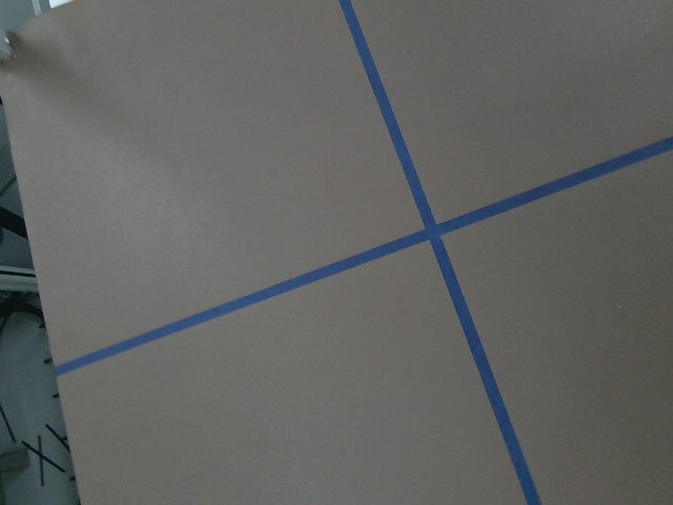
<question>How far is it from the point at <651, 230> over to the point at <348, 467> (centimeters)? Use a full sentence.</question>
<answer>The segment joining the point at <651, 230> and the point at <348, 467> has a length of 28.1 centimeters.</answer>
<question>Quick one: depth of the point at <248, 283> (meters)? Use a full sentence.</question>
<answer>The distance from the camera to the point at <248, 283> is 0.379 meters.</answer>
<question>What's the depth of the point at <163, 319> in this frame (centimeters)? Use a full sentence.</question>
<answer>The point at <163, 319> has a depth from the camera of 38.3 centimeters.</answer>
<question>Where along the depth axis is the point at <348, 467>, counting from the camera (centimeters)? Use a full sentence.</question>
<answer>The z-distance from the camera to the point at <348, 467> is 36.2 centimeters.</answer>
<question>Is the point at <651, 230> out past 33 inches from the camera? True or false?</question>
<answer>False</answer>
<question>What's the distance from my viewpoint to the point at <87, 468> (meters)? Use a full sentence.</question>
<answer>The point at <87, 468> has a depth from the camera of 0.382 meters.</answer>
